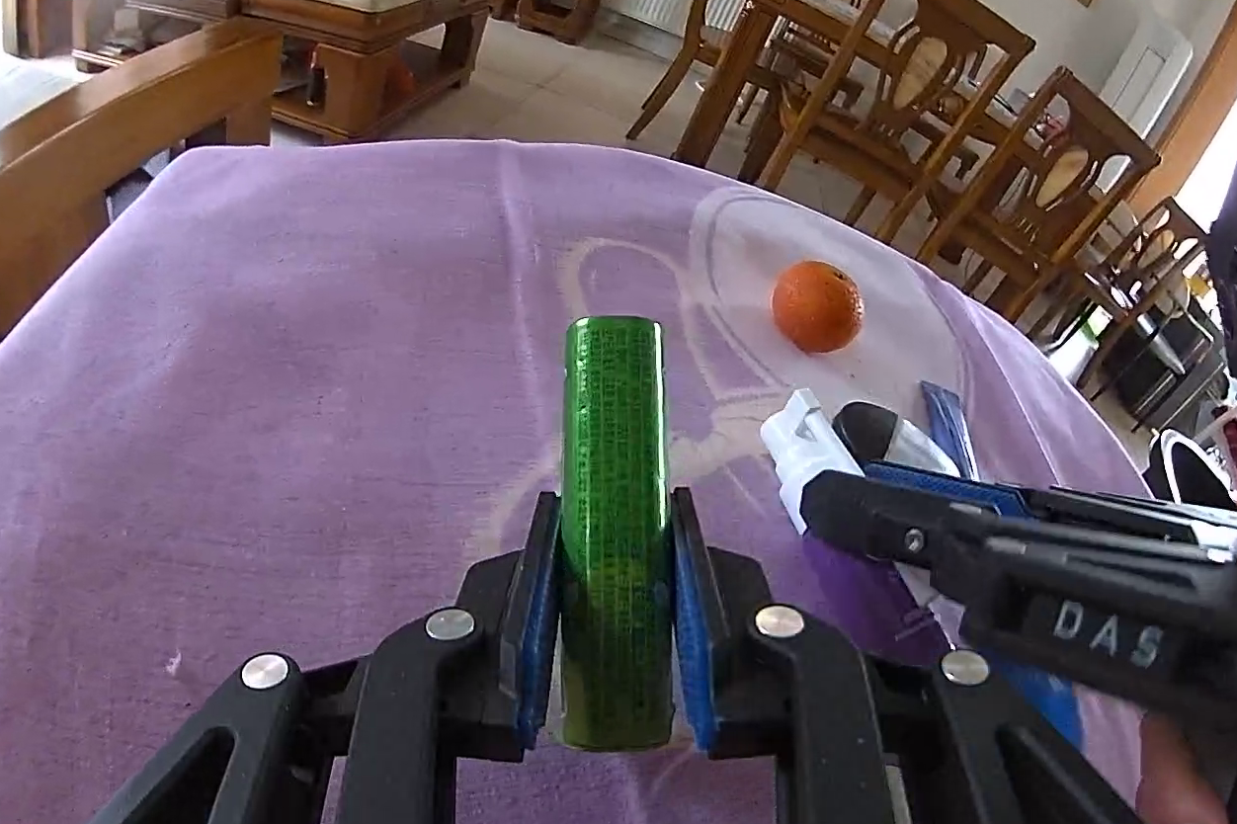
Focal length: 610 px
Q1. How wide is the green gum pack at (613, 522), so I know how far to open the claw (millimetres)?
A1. About 19 millimetres, judging by the image.

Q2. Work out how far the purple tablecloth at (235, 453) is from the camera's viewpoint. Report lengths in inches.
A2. The camera is 5.0 inches from the purple tablecloth at (235, 453).

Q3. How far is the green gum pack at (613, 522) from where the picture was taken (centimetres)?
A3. Maybe 10.3 centimetres.

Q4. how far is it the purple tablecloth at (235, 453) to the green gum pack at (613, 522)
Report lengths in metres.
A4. That's roughly 0.096 metres.

